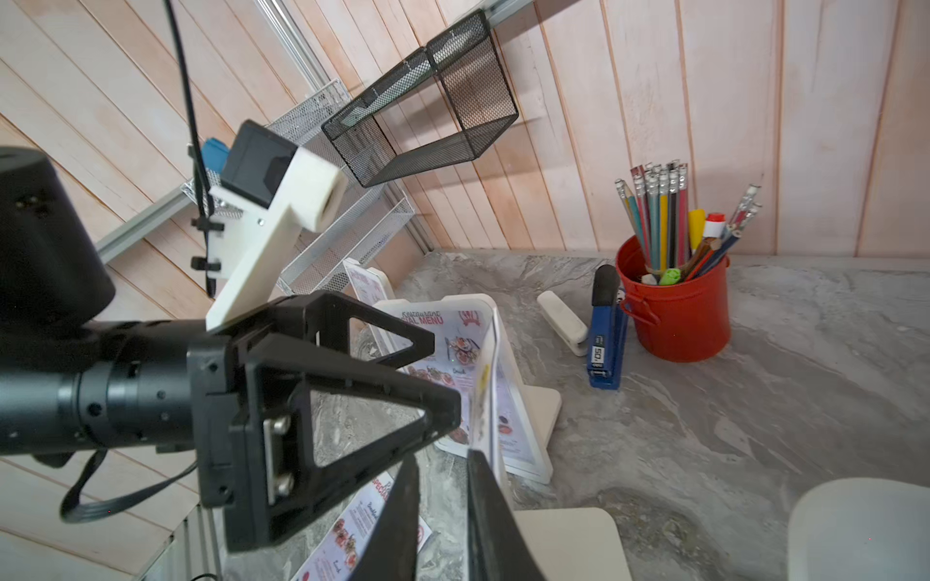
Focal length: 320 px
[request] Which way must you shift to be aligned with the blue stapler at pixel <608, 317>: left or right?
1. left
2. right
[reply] 2.
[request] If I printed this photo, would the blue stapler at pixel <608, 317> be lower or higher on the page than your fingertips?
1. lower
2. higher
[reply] 2.
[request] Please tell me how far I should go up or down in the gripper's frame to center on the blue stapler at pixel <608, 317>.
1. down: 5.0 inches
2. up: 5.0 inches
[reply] 1.
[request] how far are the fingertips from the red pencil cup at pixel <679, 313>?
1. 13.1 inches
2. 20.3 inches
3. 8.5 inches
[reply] 1.
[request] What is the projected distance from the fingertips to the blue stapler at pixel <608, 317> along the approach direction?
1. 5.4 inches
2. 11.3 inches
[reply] 2.
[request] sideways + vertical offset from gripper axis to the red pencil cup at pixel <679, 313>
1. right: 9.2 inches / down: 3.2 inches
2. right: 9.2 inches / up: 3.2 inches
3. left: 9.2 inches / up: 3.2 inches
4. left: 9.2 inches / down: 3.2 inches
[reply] 1.
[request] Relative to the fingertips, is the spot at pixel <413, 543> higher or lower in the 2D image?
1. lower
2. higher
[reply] 1.
